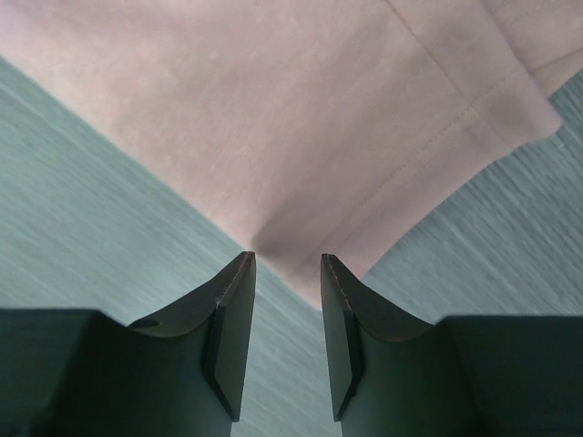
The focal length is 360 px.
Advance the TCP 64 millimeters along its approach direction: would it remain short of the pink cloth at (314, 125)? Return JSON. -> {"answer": false}
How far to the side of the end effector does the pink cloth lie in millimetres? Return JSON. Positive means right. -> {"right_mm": 12}
